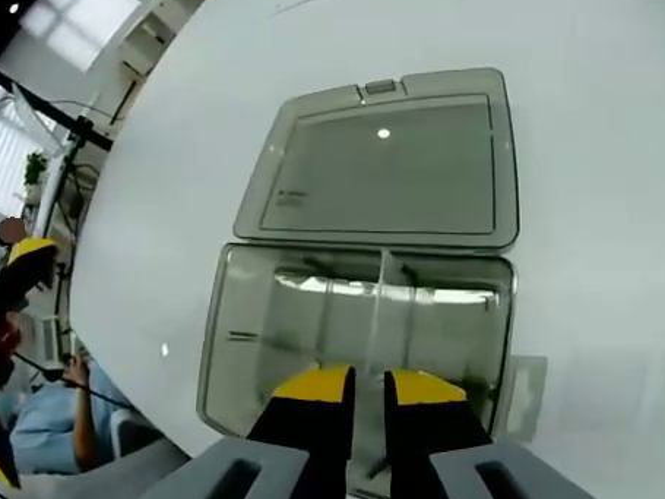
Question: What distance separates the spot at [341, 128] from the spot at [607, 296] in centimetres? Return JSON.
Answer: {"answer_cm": 19.4}

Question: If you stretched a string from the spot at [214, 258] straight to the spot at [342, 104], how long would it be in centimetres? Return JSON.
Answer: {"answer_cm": 16.7}

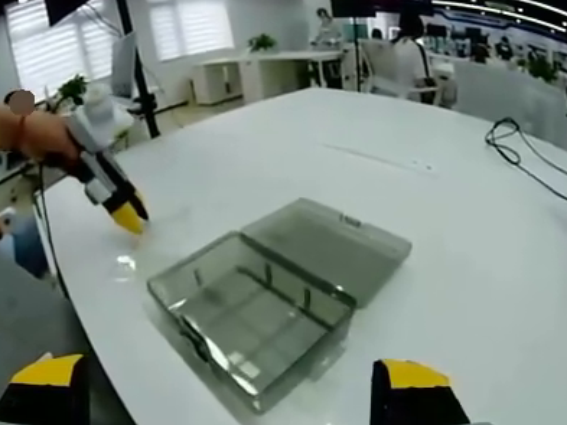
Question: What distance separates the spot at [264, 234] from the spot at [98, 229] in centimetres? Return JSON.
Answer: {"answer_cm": 29.6}

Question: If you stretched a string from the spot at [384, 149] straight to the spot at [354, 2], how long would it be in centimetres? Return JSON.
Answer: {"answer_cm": 346.5}

